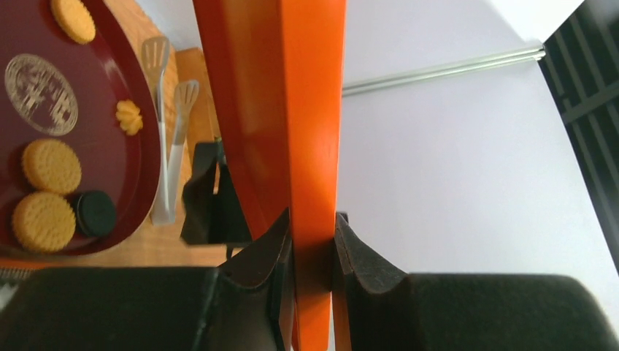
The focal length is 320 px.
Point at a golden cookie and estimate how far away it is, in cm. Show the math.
Location: (44, 216)
Opposite edges: (43, 192), (43, 252)
Size in the image = 252 - 192 = 60 px
Physical size ≈ 4.7 cm
Depth = focal length · physical size / size in the image = 320 · 4.7 / 60 = 25.1 cm
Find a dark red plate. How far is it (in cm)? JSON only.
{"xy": [41, 56], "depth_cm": 28.6}
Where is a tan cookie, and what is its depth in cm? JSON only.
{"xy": [69, 21], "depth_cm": 31.5}
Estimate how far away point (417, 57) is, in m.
0.869
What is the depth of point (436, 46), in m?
0.841
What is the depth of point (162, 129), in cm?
44.0
